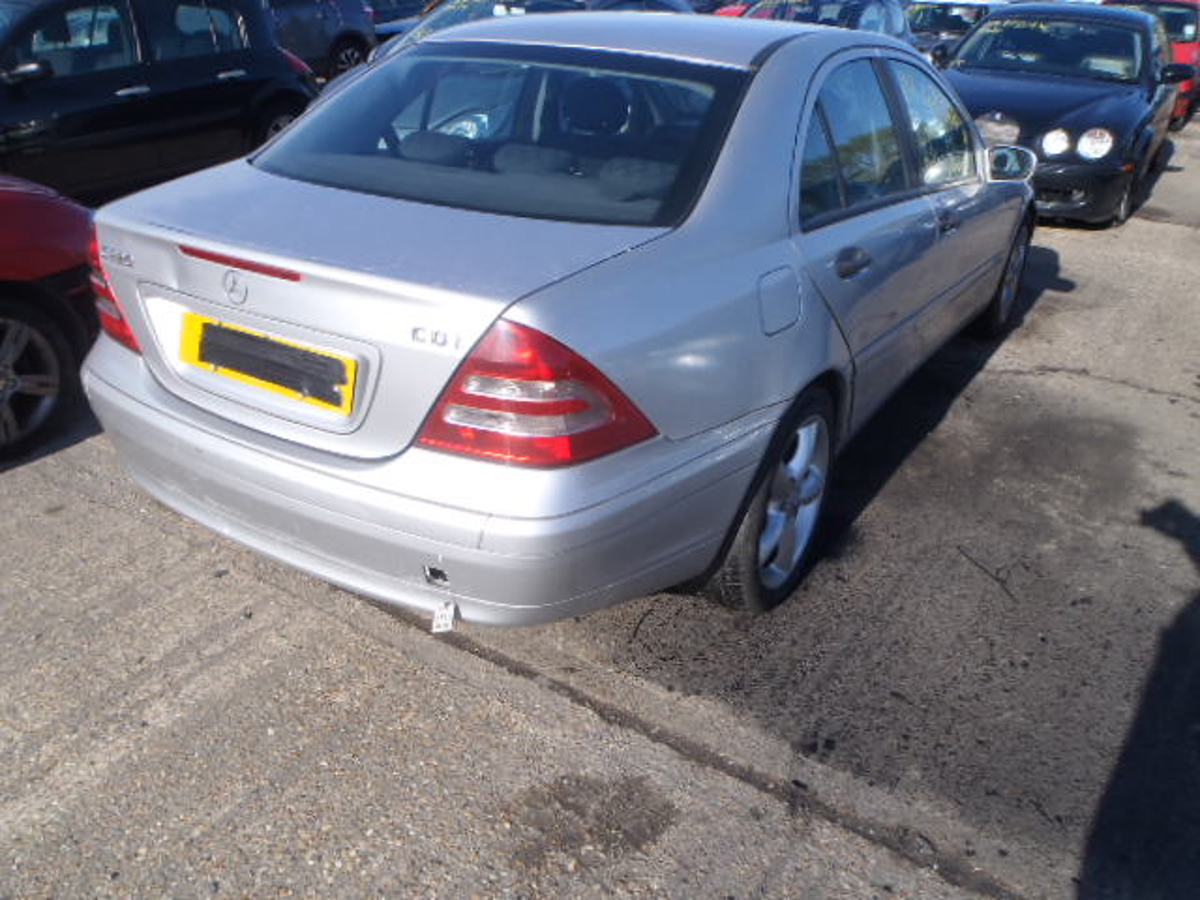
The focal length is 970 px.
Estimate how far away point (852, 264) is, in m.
2.363
